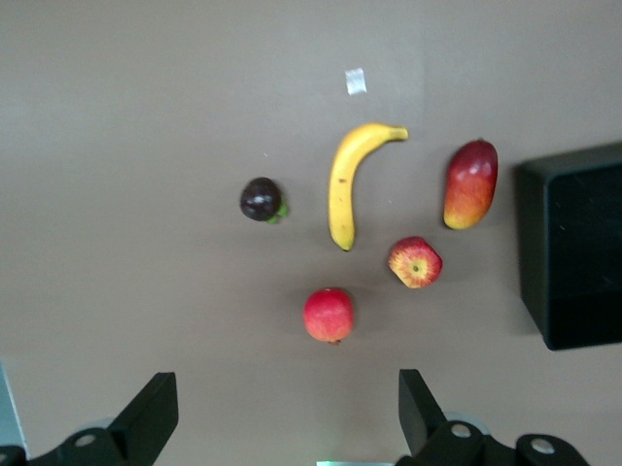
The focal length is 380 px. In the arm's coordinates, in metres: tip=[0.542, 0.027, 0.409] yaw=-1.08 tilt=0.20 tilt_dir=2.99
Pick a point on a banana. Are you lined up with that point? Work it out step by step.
Banana: at (350, 180)
Where the gripper would land: (339, 214)
Error right in the picture ~ 0.014 m
Error up in the picture ~ 0.048 m
Picture right, in the arm's axes = (cos(yaw), sin(yaw)) = (cos(-1.08), sin(-1.08)) = (0.471, -0.882)
Picture up, in the arm's axes = (-sin(yaw), cos(yaw)) = (0.882, 0.471)
Move = error right * picture right + error up * picture up = 0.014 * (0.471, -0.882) + 0.048 * (0.882, 0.471) = (0.049, 0.010) m
Target = tip + move = (0.542, 0.027) + (0.049, 0.010) = (0.591, 0.037) m
Length of the move = sqrt(0.049**2 + 0.010**2) = 0.050 m
Lined up (within 0.02 m)? 0.050 >= 0.02, so no
